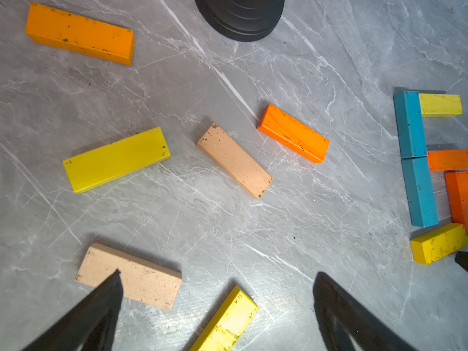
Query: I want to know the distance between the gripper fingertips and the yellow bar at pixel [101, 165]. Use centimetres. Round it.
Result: It measures 15 centimetres.
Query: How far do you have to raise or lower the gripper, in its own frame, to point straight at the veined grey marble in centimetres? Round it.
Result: Just 6 centimetres up.
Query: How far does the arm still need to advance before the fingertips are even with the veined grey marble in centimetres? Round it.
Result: 13 centimetres.
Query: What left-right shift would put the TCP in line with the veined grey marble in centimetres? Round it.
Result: Around 17 centimetres left.
